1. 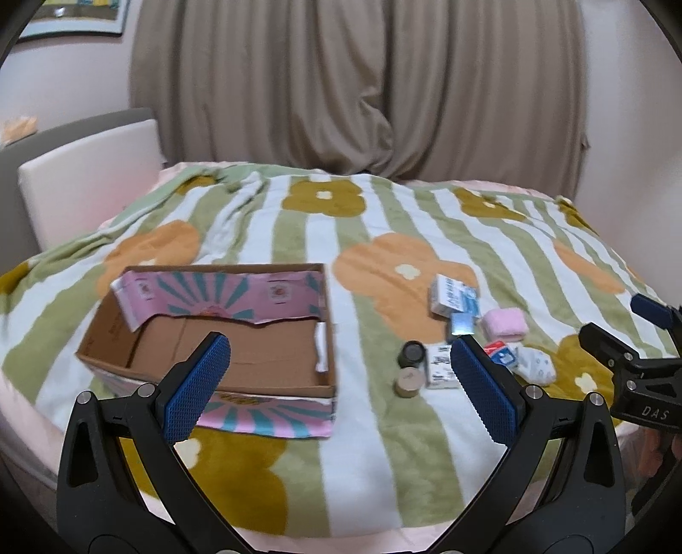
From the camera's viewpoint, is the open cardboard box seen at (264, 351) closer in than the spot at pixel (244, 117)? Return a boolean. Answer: true
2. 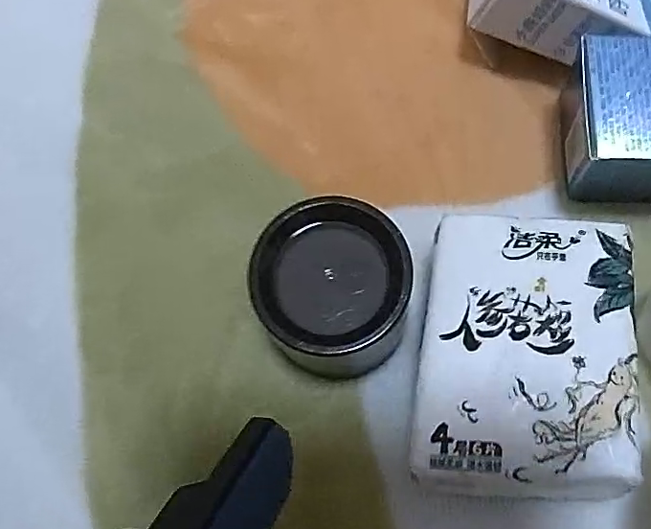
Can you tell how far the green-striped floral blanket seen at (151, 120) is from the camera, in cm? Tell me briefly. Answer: 16.3 cm.
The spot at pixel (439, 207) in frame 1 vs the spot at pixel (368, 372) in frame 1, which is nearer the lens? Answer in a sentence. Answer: The spot at pixel (368, 372) in frame 1 is the nearer one.
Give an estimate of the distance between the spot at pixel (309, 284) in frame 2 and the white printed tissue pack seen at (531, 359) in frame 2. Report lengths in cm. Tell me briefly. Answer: Best guess: 4.9 cm.
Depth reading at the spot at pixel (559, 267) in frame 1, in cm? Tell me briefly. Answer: About 45.7 cm from the camera.
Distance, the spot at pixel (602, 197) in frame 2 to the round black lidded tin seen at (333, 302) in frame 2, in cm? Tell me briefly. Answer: Approximately 8.4 cm.
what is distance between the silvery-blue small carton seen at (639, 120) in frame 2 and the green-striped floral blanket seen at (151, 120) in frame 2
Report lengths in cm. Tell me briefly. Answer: Looks like 13.3 cm.
